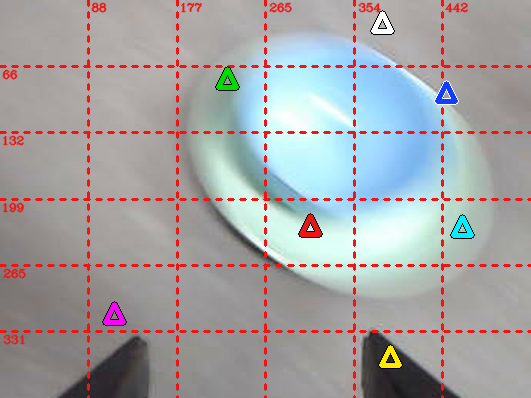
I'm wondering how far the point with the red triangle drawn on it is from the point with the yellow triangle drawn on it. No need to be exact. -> 365 mm.
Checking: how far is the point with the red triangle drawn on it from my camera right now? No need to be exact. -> 475 mm.
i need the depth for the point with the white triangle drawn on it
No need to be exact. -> 599 mm.
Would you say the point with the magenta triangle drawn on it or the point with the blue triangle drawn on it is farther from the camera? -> The point with the blue triangle drawn on it.
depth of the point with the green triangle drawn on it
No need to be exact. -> 527 mm.
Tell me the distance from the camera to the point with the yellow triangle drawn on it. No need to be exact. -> 110 mm.
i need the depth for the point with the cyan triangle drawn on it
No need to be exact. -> 511 mm.
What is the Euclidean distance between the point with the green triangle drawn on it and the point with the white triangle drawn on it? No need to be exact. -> 160 mm.
